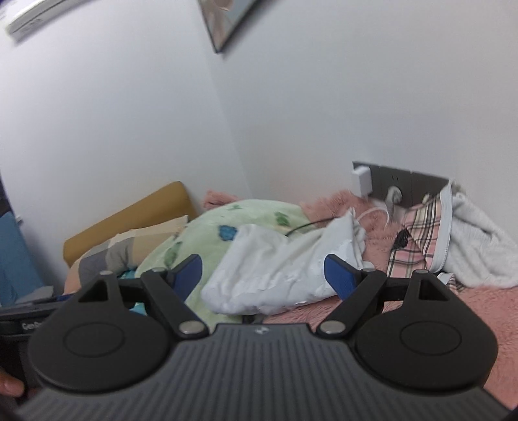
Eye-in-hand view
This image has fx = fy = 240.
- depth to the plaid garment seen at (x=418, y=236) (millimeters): 280
